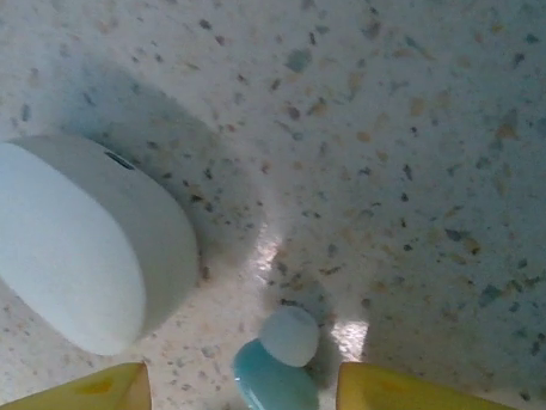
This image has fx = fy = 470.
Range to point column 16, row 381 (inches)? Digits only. 6.7
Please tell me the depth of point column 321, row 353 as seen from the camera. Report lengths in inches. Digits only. 4.1
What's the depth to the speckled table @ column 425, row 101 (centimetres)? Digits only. 8.1
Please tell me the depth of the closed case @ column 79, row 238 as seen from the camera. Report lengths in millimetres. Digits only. 95
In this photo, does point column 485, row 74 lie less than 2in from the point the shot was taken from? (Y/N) N.
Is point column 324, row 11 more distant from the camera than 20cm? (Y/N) N.
